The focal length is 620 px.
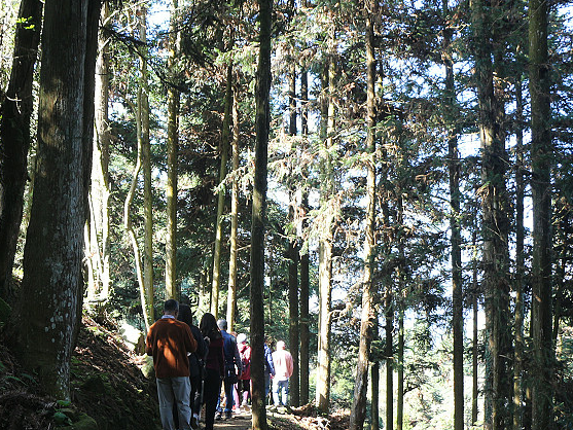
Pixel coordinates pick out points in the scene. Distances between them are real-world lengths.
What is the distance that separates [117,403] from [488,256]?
8436 millimetres

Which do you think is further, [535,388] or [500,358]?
[500,358]

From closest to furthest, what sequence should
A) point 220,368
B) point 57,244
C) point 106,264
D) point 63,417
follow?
point 63,417 → point 57,244 → point 220,368 → point 106,264

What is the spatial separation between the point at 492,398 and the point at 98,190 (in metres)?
10.2

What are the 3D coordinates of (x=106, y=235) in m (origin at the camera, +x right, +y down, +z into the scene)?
(-4.65, 0.52, 15.57)

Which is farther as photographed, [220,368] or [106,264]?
[106,264]

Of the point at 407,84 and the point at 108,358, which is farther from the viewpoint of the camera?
the point at 407,84

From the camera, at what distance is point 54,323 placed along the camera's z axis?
654 centimetres

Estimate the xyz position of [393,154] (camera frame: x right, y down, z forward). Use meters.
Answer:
(2.66, -1.52, 16.35)

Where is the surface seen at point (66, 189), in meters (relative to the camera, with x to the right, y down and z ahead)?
(-2.49, -0.29, 6.78)

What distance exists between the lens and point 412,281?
55.9ft

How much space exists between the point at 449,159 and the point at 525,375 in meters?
6.37

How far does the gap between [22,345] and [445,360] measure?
29.9m

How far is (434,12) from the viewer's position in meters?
18.1

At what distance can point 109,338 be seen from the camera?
1401 cm

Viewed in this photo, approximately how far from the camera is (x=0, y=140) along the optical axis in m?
9.23

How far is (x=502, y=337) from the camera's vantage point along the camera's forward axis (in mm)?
13855

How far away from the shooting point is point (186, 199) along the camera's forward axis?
83.7 feet

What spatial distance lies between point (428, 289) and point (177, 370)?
398 inches

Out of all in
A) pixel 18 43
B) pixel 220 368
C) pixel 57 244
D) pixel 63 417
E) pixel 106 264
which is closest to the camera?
pixel 63 417

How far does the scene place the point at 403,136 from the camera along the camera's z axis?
16654 mm

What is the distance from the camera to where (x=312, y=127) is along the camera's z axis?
21259mm

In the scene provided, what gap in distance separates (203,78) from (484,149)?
8.02 meters
